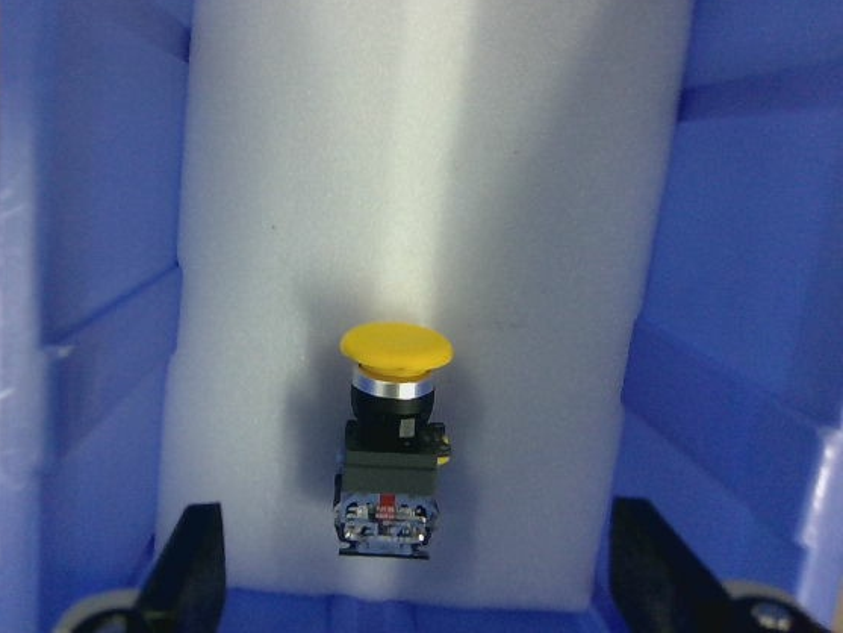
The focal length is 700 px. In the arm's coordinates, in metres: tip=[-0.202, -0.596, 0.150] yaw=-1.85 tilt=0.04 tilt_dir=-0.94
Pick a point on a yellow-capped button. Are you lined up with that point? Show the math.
Yellow-capped button: at (394, 352)
Spot straight below the gripper: (392, 420)
Error right in the picture ≈ 0.001 m
Error up in the picture ≈ 0.023 m
Picture right, in the arm's axes = (cos(yaw), sin(yaw)) = (cos(-1.85), sin(-1.85)) = (-0.276, -0.961)
Picture up, in the arm's axes = (-sin(yaw), cos(yaw)) = (0.961, -0.276)
Move = error right * picture right + error up * picture up = 0.001 * (-0.276, -0.961) + 0.023 * (0.961, -0.276) = (0.022, -0.007) m
Goal = tip + move = (-0.202, -0.596) + (0.022, -0.007) = (-0.180, -0.603) m
Length of the move = sqrt(0.022^2 + (-0.007)^2) = 0.023 m
Lined up (within 0.02 m)? 0.023 >= 0.02, so no
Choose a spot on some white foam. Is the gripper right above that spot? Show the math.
White foam: at (435, 88)
Spot straight below the gripper: (392, 420)
Error right in the picture ≈ 0.019 m
Error up in the picture ≈ 0.115 m
Picture right, in the arm's axes = (cos(yaw), sin(yaw)) = (cos(-1.85), sin(-1.85)) = (-0.276, -0.961)
Picture up, in the arm's axes = (-sin(yaw), cos(yaw)) = (0.961, -0.276)
Move = error right * picture right + error up * picture up = 0.019 * (-0.276, -0.961) + 0.115 * (0.961, -0.276) = (0.105, -0.050) m
Goal = tip + move = (-0.202, -0.596) + (0.105, -0.050) = (-0.097, -0.646) m
Length of the move = sqrt(0.105^2 + (-0.050)^2) = 0.116 m
Lined up (within 0.02 m)? 0.116 >= 0.02, so no
